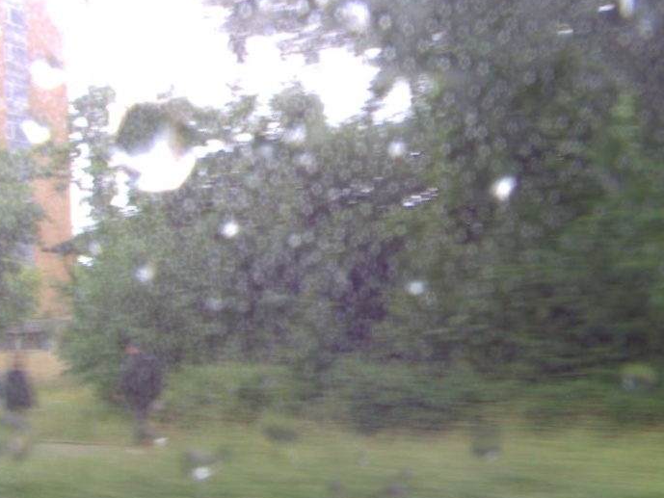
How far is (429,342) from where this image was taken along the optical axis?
13.5 m

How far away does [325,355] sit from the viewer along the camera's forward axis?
14822 mm

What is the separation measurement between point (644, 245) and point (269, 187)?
59.8 feet

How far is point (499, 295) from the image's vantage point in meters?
12.8

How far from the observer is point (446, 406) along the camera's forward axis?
12.3m

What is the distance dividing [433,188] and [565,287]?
15.0 m

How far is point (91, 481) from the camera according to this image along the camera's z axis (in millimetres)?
7614

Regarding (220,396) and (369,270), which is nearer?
(220,396)

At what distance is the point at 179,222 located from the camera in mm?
23500

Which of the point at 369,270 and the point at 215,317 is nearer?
the point at 215,317

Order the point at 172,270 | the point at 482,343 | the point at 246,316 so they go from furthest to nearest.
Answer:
the point at 246,316, the point at 172,270, the point at 482,343

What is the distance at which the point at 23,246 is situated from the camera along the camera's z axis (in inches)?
1413

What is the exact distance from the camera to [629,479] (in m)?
5.01

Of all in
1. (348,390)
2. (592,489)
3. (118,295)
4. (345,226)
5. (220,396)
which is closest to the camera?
(592,489)

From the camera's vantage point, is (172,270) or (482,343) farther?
(172,270)

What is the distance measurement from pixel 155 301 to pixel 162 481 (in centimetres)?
1403

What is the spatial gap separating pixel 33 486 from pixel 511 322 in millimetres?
6923

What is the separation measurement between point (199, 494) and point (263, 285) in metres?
16.6

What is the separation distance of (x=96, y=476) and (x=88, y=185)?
29.3 metres

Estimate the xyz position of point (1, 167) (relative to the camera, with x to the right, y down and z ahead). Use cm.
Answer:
(-324, -75, 968)

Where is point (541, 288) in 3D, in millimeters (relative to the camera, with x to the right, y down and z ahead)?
(2860, 515, 12834)

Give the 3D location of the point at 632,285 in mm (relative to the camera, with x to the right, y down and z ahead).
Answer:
(3820, 439, 11901)

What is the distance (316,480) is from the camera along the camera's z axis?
19.4 feet
